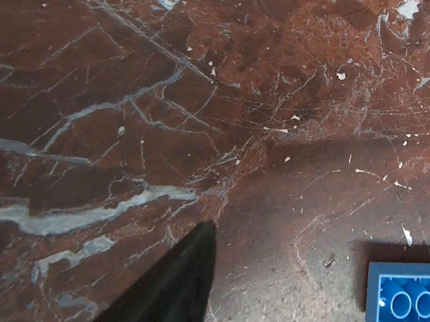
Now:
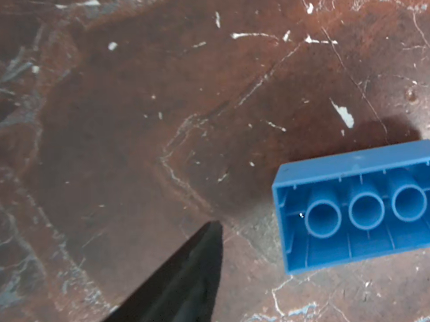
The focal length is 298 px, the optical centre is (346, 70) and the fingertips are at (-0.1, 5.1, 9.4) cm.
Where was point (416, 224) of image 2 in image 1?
out of view
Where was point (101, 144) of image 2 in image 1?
[259, 222]
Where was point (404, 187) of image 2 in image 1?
out of view
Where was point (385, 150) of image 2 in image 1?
out of view
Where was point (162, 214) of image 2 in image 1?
[283, 282]
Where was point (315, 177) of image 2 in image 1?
[401, 275]
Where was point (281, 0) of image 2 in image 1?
[386, 156]
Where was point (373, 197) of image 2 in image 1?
out of view
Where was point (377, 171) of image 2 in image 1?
out of view
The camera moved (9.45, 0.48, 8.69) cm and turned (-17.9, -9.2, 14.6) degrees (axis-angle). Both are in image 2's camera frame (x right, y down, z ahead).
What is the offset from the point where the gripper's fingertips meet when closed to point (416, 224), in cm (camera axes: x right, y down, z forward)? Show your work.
Match in image 1: out of view, so can't triangulate
Estimated depth ≈ 11.3 cm
Right of the camera ≈ 2.7 cm
Down from the camera ≈ 5.5 cm
Offset = (right, down, depth) - fingertips = (2.7, 5.5, 11.3) - (-0.1, 5.1, 9.4) = (2.8, 0.4, 1.9) cm
Would closing now pinch that exact spot? maybe
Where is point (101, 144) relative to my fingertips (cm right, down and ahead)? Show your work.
Match in image 1: (259, 222)
Lens distortion: small
Corrected for the turn = (259, 222) rotated by (17.9, 9.2, -14.6) degrees = (340, 125)
Shift in x = 340 - 101 = 239 px
Pixels from centre = 340 - 346 = -6 px
Depth = (focal length · move right - pixels from centre · move ahead) / shift = (298 · 9.45 - (-6) · 8.69) / 239 = (2816.1 - (-52.14)) / 239 = 2868.24 / 239 = 12.0 cm
Right of the camera ≈ -9.9 cm
Down from the camera ≈ 2.8 cm
Offset = (right, down, depth) - fingertips = (-9.9, 2.8, 12.0) - (-0.1, 5.1, 9.4) = (-9.8, -2.3, 2.6) cm
Would closing now pinch that exact spot? no
